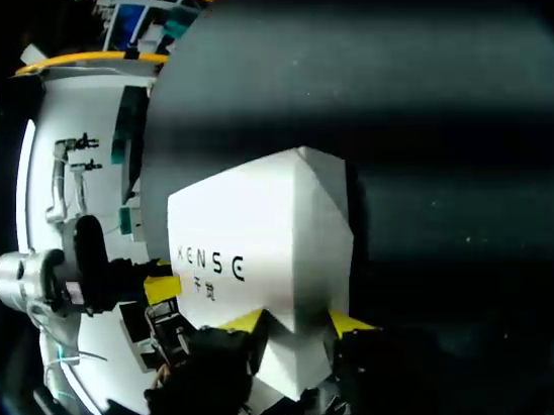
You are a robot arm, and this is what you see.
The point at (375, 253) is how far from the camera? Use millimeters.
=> Around 109mm.
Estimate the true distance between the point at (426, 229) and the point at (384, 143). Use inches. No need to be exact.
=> Around 2in.
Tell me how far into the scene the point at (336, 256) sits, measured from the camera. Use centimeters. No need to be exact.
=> Around 10cm.
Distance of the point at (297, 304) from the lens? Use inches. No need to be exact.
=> Around 4in.
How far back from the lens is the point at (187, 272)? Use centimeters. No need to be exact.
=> Around 18cm.
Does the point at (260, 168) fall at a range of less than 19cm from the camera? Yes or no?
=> Yes.
